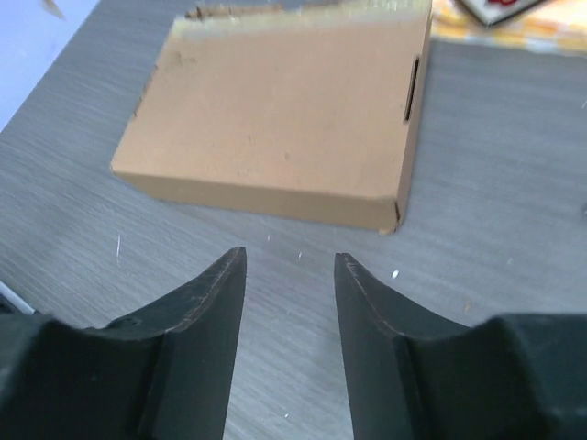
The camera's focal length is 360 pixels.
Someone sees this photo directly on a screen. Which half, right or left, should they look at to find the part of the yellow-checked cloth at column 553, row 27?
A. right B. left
A
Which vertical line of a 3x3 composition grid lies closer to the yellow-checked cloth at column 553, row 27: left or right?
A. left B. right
B
